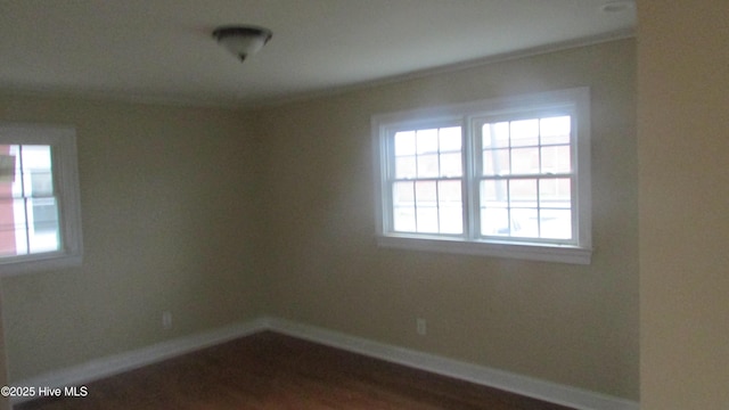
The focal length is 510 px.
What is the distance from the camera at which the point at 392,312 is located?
178 inches

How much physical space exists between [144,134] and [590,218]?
12.7 ft

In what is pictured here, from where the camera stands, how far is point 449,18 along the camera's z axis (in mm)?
2682

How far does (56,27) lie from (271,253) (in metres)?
3.41

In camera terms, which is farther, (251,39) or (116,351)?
(116,351)

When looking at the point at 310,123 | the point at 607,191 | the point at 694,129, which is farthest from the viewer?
the point at 310,123

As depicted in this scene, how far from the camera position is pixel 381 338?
463 centimetres

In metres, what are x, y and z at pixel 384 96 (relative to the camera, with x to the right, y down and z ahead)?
(0.17, -0.95, 4.43)

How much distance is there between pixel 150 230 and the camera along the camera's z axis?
190 inches

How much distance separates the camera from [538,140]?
11.7 ft

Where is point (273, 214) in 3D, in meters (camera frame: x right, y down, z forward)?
(-0.99, 0.11, 5.57)

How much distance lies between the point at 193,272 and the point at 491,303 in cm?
297

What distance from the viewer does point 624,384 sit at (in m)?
3.26

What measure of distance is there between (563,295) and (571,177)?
2.67ft

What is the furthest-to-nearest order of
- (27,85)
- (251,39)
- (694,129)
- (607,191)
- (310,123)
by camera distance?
(310,123), (27,85), (607,191), (251,39), (694,129)

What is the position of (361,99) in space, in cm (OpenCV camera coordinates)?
(-3, -95, 461)

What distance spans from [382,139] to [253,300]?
2423 mm

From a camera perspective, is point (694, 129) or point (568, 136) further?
point (568, 136)

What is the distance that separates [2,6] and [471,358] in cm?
366

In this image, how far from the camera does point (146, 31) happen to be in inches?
107

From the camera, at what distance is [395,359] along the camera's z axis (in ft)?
14.8

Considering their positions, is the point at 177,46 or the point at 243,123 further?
the point at 243,123

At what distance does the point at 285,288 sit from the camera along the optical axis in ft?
18.0
